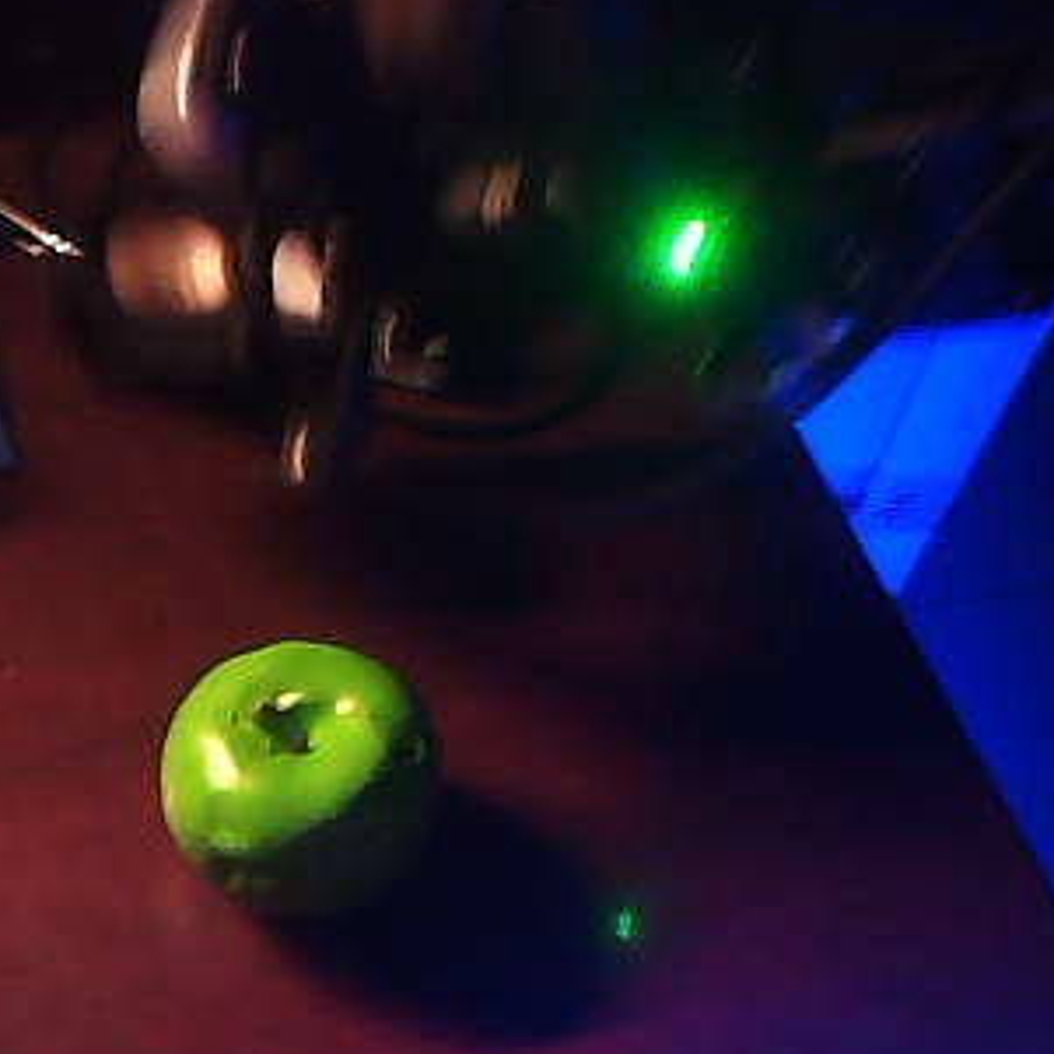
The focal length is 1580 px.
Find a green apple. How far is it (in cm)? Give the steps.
Position in the image: (299, 747)
Opposite edges: (162, 779), (435, 779)
Size in the image = 435 - 162 = 273 px
Actual size ~ 7.8 cm
Depth = focal length * actual size / size in the image = 1580 * 7.8 / 273 = 45.1 cm
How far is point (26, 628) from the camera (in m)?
0.540
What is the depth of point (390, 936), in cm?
49.4
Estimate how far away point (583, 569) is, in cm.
60.3
